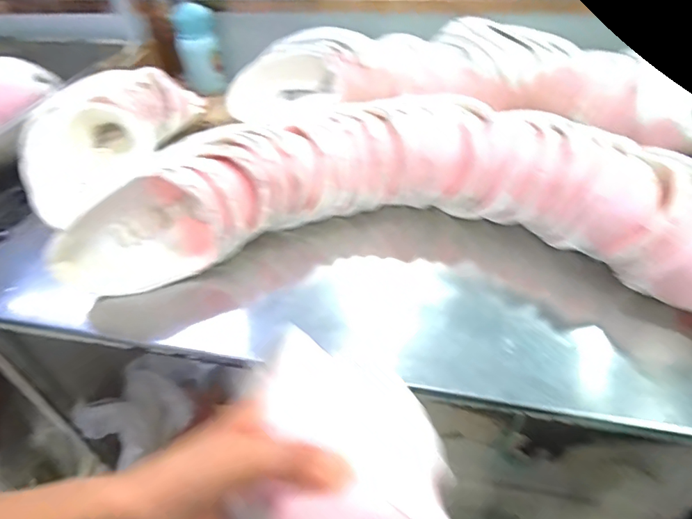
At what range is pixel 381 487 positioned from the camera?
258mm

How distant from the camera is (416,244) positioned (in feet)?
2.239

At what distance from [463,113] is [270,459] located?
0.515 meters

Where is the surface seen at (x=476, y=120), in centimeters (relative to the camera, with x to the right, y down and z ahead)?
(17.2, -18.3, 61.7)

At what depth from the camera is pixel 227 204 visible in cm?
60.2

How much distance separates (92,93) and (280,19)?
39.8cm

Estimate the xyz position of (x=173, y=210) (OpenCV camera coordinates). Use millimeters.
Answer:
(-235, -67, 661)

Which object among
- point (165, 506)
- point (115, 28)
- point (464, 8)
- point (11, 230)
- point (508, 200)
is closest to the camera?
point (165, 506)

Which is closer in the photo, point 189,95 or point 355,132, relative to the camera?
point 355,132

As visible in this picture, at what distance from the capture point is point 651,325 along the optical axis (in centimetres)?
55.5

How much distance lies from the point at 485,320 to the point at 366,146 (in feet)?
0.910

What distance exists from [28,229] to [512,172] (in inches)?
28.01

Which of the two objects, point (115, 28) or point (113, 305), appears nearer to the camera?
point (113, 305)

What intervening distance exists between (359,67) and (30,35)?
819 millimetres

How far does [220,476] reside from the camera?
0.864ft

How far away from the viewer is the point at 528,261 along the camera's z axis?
0.632 m

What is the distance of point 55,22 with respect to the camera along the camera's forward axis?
42.99 inches

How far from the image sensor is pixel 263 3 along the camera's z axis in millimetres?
964

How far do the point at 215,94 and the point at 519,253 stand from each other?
0.724 meters

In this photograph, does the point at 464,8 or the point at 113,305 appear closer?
the point at 113,305

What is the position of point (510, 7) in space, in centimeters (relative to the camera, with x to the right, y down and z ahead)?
(30.5, -46.9, 87.2)

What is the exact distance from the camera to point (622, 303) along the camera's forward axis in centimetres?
57.8

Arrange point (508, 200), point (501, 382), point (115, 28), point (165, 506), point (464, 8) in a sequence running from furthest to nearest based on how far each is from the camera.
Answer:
point (115, 28)
point (464, 8)
point (508, 200)
point (501, 382)
point (165, 506)
